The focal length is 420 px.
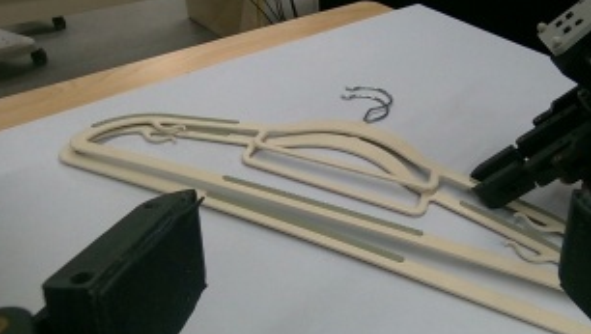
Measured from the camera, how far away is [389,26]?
1.905ft

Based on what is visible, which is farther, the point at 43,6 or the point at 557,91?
the point at 43,6

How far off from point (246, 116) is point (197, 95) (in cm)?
6.2

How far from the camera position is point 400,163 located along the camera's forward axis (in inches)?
13.76

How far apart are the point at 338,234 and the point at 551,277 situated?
0.474 ft

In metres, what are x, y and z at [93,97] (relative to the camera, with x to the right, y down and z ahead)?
(-0.210, -0.072, 0.465)

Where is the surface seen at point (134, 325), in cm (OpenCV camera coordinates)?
(-2.7, 2.6, 7.1)

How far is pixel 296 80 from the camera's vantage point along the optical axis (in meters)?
0.459

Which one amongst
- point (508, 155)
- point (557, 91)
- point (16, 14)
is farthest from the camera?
point (16, 14)

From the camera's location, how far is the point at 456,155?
14.23 inches

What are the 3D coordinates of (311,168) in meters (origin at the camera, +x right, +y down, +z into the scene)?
(0.014, 0.002, 0.346)

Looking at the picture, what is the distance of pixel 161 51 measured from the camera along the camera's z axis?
187.4 cm

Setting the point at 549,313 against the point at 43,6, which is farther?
the point at 43,6

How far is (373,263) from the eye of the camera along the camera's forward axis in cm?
27.1

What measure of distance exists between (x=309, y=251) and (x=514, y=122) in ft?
0.862

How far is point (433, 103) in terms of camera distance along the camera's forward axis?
427 millimetres

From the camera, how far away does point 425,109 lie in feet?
1.374

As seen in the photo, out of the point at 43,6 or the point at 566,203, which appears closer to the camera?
the point at 566,203

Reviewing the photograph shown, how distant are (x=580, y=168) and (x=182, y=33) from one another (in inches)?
78.32

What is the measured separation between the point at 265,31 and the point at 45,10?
1.017 m

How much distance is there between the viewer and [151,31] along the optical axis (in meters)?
2.030

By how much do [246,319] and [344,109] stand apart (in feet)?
0.788

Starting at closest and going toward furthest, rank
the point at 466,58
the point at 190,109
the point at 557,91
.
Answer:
the point at 190,109 < the point at 557,91 < the point at 466,58
